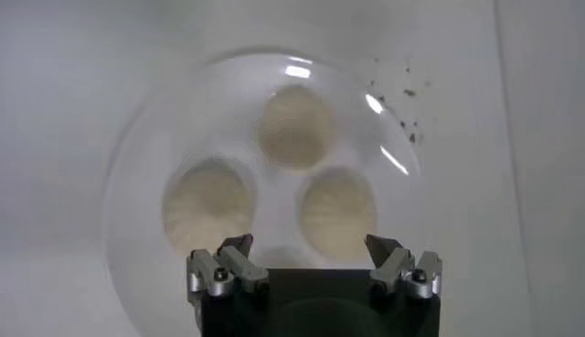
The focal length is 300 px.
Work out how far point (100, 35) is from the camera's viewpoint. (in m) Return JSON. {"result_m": 0.288}
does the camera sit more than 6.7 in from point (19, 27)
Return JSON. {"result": true}
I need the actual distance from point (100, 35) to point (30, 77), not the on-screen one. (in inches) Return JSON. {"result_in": 2.8}
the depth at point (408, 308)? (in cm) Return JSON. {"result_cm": 14.0}
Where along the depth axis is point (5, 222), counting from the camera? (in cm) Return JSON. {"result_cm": 25.3}
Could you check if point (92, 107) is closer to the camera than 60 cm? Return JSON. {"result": true}
